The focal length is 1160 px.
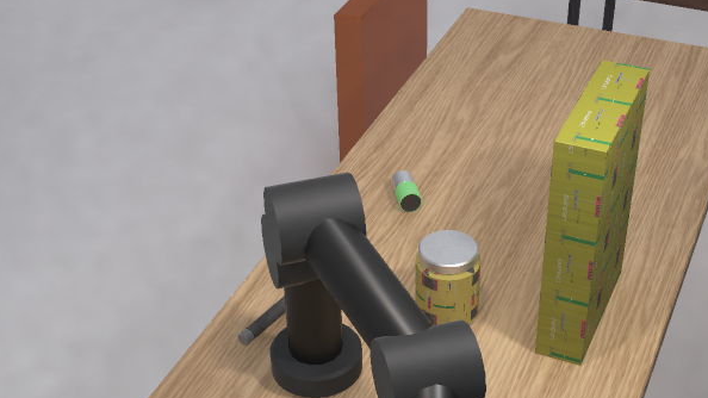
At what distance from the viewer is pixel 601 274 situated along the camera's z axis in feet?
4.503

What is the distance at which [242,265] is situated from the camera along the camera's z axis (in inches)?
102.97

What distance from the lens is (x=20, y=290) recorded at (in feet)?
8.410

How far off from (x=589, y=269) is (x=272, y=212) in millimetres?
372

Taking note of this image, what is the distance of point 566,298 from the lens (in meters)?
1.341

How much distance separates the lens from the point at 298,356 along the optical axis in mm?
1353

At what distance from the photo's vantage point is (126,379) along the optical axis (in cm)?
232.0

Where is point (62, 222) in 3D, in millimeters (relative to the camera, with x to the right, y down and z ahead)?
(-698, 56, 2771)

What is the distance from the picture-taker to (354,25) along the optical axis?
2524 millimetres

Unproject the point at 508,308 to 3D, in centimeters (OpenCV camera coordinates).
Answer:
(19.8, 14.0, 147.9)

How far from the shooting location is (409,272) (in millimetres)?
1545

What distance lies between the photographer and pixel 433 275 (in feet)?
4.588

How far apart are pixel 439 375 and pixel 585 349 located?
0.371 m

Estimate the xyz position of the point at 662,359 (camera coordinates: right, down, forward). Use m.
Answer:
(0.623, 0.324, 2.325)

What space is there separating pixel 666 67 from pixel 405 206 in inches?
24.37
